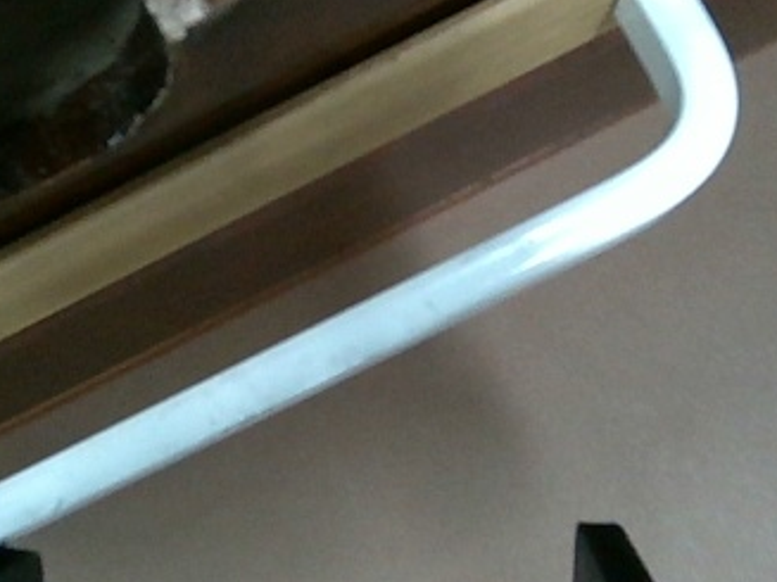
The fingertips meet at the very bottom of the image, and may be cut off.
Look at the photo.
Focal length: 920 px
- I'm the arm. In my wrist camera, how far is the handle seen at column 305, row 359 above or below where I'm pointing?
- up 47 mm
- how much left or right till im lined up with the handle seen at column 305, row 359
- right 3 mm
